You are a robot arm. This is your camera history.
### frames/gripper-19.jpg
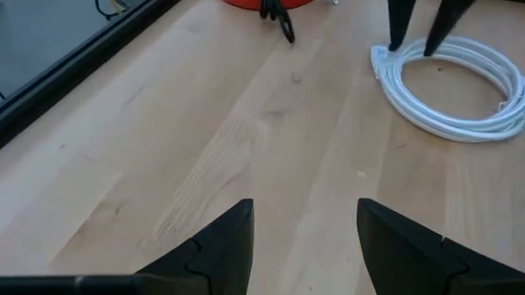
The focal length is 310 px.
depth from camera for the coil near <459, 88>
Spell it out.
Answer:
Thirty centimetres.
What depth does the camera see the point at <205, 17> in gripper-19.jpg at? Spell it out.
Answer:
Thirty-nine centimetres.
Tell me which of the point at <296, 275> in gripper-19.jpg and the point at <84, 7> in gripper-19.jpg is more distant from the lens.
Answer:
The point at <84, 7> in gripper-19.jpg.
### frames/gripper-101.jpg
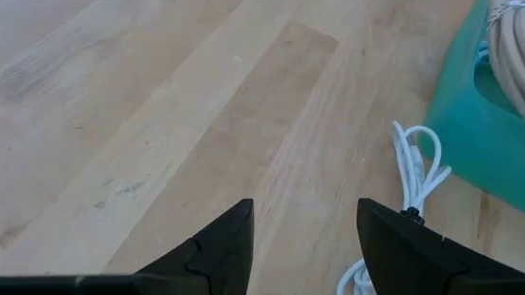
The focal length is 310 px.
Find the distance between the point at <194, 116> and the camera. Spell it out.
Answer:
Twenty-one centimetres.
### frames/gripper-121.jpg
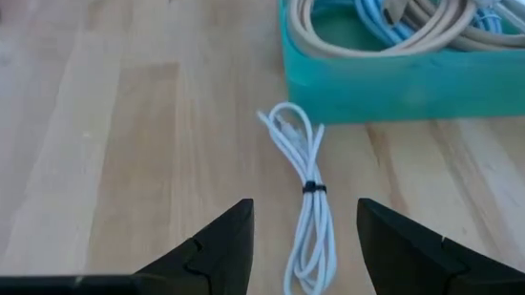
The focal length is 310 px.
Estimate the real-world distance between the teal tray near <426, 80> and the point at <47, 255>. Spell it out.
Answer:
Twenty-six centimetres.
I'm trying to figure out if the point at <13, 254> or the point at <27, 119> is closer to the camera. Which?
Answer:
The point at <13, 254>.
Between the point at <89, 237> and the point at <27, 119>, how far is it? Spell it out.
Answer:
Twelve centimetres.
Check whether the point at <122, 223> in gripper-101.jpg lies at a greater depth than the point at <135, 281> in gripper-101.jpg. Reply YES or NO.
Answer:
YES.
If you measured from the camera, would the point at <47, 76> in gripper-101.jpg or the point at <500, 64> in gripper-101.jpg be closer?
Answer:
The point at <500, 64> in gripper-101.jpg.
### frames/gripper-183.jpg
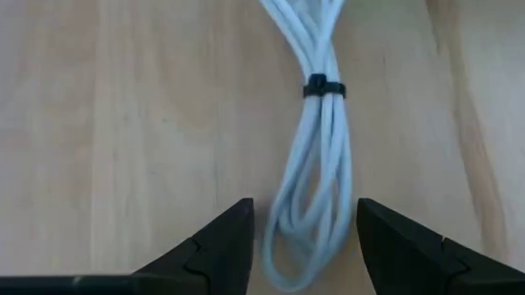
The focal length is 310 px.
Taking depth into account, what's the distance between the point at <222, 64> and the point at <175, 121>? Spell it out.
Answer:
Three centimetres.
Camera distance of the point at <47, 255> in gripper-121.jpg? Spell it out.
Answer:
Eighteen centimetres.
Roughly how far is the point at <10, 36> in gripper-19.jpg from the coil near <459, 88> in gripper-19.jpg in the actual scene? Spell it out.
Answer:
Two hundred fifty-two centimetres.
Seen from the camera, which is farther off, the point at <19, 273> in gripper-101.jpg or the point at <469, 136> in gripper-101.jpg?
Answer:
The point at <469, 136> in gripper-101.jpg.
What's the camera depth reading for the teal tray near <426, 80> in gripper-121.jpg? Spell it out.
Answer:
Twenty centimetres.
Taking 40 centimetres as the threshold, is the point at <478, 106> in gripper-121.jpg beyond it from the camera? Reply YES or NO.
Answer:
NO.
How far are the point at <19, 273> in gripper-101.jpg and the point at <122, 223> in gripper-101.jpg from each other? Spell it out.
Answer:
Five centimetres.
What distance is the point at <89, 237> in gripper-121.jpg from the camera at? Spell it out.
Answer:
Nineteen centimetres.
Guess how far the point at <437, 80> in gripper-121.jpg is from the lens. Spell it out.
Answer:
Twenty centimetres.
